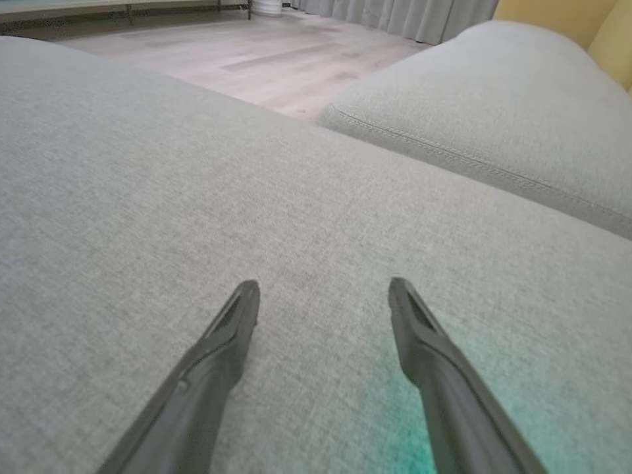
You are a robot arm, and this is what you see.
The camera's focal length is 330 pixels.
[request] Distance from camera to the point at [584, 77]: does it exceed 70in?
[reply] no
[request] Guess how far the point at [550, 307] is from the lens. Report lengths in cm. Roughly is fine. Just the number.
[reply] 14
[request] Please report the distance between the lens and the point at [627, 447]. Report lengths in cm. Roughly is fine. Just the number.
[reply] 9
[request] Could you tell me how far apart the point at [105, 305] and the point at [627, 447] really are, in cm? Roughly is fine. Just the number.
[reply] 17
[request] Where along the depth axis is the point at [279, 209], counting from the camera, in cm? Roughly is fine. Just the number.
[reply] 16
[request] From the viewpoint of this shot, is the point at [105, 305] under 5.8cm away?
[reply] no
